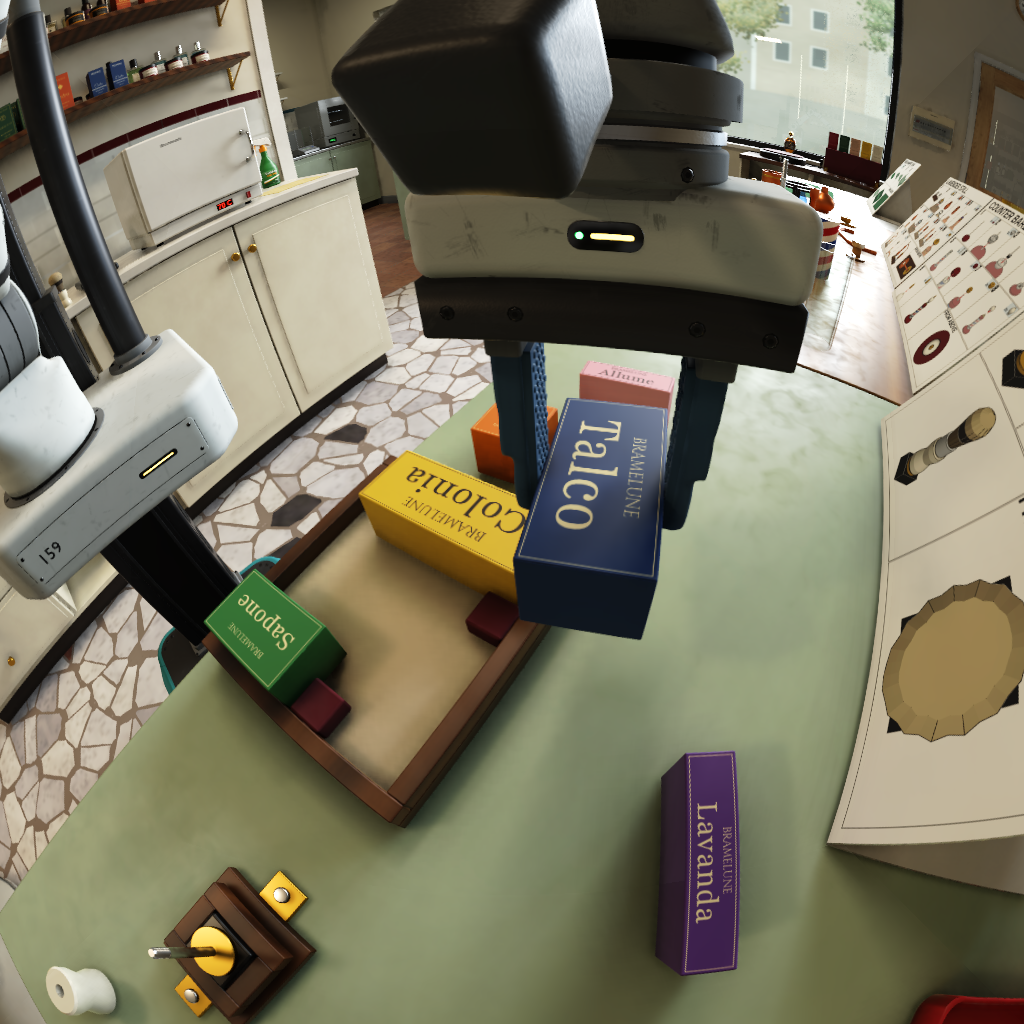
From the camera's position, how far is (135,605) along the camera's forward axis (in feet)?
4.106

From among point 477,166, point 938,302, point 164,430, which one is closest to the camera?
point 477,166

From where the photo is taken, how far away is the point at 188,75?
0.988 meters

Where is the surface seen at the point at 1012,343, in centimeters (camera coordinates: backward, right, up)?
(-24.3, 43.5, 14.6)

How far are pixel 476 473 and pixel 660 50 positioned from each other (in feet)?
1.132

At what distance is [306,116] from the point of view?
3719mm

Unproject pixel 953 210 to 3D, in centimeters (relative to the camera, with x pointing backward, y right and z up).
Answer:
(-56.1, 90.3, 61.7)

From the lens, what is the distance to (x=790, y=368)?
116 mm

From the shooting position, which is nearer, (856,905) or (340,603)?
(856,905)

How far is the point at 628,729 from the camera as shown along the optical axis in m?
0.251

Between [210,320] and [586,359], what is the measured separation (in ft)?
4.256

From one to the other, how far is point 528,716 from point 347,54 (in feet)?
0.931

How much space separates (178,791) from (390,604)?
0.200 metres

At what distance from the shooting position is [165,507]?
0.666 m

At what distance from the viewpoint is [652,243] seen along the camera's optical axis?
0.340ft

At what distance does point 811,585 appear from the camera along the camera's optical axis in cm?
29.9

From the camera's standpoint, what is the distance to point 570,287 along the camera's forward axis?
0.391ft

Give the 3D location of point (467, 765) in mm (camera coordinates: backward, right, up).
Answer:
(-245, -25, -141)

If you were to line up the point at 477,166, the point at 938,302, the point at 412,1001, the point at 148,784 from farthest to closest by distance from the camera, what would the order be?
the point at 938,302 > the point at 148,784 > the point at 412,1001 > the point at 477,166

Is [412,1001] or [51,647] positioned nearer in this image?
[412,1001]

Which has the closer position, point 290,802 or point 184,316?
point 290,802

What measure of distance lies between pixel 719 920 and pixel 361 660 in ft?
0.782

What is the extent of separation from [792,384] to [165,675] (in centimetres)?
119.2
